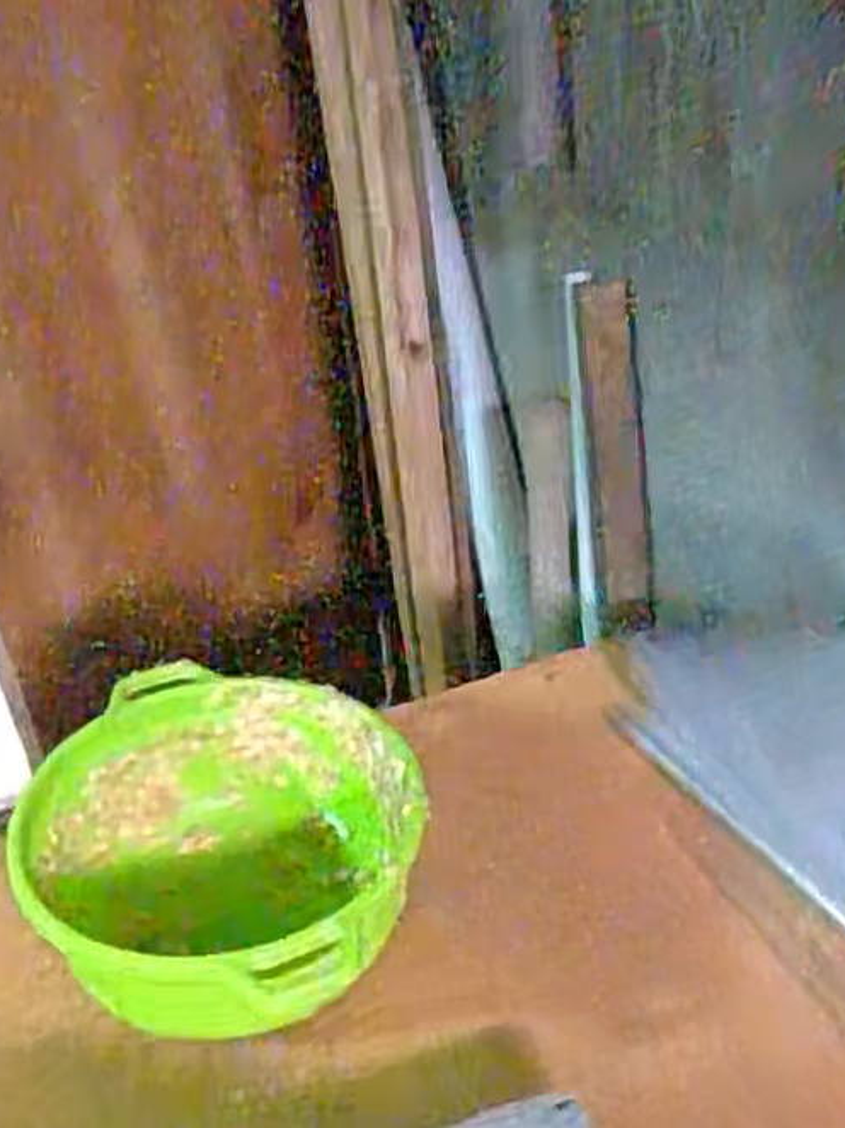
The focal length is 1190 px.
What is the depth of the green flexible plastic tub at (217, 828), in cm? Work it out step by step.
Endpoints: (3, 844), (422, 844)
True size ≈ 23.0 cm
Apparent size = 422 − 3 = 419 px
Distance = focal length × true size / apparent size = 1190 × 23.0 / 419 = 65.3 cm
